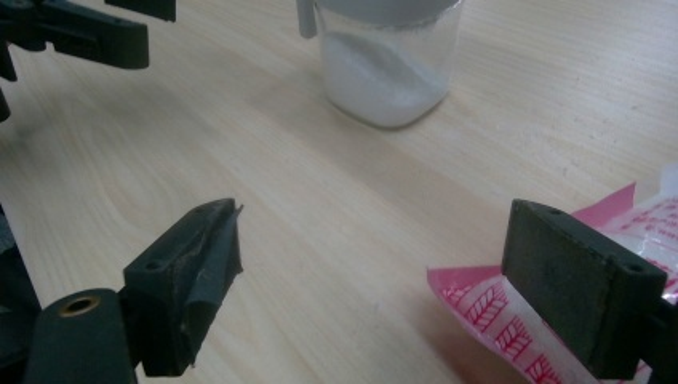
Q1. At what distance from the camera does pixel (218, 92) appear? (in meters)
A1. 0.266

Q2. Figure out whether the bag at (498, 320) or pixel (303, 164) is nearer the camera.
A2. bag at (498, 320)

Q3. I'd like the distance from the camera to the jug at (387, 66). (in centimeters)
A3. 18.8

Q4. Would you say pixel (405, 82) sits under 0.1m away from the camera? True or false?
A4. False

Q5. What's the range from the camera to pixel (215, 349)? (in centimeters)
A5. 14.6

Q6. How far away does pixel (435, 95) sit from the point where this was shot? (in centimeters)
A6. 22.3

